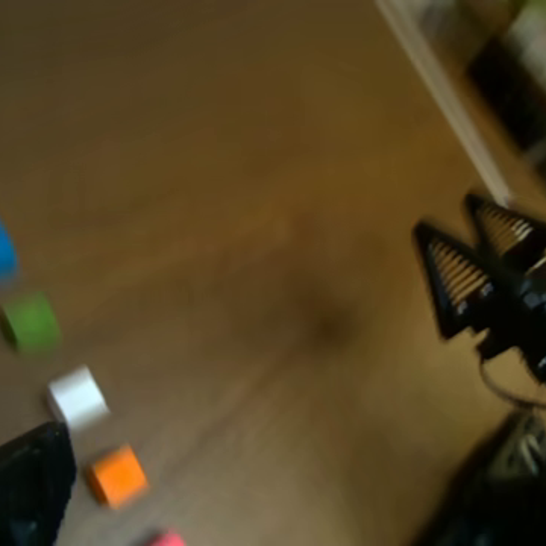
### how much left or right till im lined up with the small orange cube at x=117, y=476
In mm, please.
133 left

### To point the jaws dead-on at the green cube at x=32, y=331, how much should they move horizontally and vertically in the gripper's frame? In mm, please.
203 left, then 115 down

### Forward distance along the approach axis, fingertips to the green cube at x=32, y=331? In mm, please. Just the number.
205

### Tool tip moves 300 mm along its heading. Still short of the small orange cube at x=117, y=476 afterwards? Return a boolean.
false

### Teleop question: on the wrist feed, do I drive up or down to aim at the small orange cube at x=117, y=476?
down

